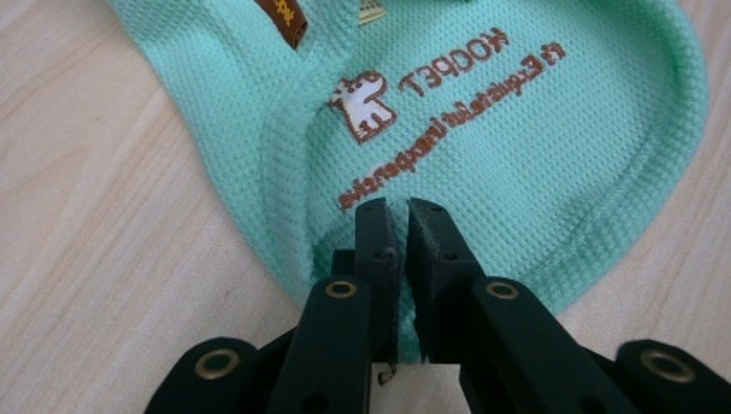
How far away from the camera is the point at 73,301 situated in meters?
0.11

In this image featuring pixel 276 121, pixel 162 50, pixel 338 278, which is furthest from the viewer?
pixel 162 50

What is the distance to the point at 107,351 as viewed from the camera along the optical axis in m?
0.10

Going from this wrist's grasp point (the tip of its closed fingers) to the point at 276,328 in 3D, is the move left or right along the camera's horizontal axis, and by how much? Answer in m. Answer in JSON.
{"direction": "left", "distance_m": 0.035}

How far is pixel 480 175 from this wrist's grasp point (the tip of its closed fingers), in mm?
33

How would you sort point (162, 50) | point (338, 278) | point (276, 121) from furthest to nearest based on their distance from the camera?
point (162, 50), point (276, 121), point (338, 278)

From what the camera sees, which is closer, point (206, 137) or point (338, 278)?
point (338, 278)

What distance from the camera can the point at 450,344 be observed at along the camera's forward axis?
77mm

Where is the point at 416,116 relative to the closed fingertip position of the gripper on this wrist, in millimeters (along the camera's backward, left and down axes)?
(-11, -7, -38)

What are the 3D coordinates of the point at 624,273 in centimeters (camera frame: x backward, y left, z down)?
(-11.6, -8.1, 2.1)

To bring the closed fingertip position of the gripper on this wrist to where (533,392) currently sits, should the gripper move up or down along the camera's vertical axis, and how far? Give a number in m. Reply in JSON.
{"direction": "down", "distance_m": 0.017}

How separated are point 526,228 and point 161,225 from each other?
11.3 cm

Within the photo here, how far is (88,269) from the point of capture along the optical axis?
0.11 metres

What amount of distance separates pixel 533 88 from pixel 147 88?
13.3 centimetres

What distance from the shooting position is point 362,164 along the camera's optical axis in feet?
0.36

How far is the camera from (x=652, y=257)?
11.8cm

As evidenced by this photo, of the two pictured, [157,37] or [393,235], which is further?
[157,37]

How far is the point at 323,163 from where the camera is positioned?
0.10m

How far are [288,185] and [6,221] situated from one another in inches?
3.65

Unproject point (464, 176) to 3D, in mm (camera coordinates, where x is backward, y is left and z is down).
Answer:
(-118, -31, -10)

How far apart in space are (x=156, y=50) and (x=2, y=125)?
0.176ft

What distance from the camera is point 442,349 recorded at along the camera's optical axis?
7.7cm

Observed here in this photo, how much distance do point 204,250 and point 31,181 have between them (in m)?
0.06

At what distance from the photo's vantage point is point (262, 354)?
0.06 m

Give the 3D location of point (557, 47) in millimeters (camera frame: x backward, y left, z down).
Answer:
(-134, -69, -58)

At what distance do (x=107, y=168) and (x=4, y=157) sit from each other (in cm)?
3.3

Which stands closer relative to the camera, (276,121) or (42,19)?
(276,121)
